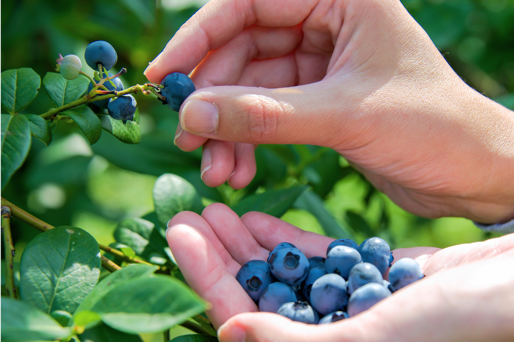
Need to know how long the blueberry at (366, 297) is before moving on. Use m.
0.016 metres.

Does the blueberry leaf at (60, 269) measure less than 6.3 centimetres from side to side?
Yes.

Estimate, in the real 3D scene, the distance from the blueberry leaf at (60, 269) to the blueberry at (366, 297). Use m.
0.111 metres.

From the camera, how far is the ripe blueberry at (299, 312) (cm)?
19.8 centimetres.

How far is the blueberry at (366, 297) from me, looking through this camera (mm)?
193 millimetres.

